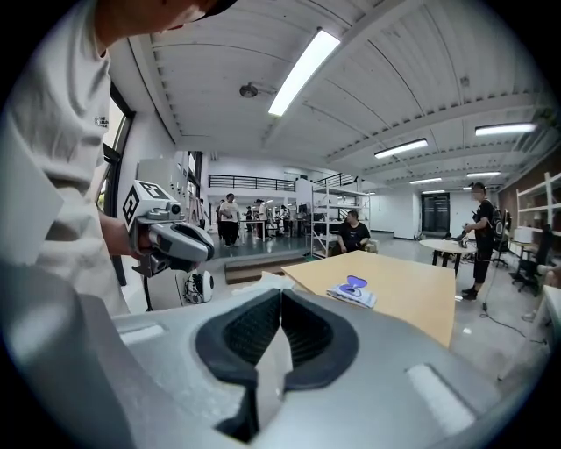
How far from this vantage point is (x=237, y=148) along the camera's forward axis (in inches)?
106.65

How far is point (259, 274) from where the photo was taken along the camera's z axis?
7.951 ft

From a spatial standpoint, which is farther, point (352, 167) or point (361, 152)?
point (352, 167)

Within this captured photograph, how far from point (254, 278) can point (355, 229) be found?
221.8cm

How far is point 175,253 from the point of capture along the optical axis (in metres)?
0.17

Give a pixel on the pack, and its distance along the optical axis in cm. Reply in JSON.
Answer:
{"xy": [353, 294], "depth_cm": 53.3}

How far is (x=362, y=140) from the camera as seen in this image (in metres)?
2.52

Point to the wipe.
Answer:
(269,373)

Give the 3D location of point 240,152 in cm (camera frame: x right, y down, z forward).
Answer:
(-97.5, -167.8, 281.1)

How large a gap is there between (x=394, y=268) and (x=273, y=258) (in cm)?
267.6

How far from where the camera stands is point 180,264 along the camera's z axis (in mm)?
214

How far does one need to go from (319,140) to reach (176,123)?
3075 millimetres

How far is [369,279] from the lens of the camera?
2.403ft

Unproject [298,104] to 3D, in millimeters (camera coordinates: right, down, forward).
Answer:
(227, -1656, 1469)

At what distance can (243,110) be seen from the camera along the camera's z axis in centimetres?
175.8

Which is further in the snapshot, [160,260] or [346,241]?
[346,241]

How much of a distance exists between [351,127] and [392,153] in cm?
109.2

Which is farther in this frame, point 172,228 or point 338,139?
point 338,139

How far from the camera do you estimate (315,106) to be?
168.7 centimetres
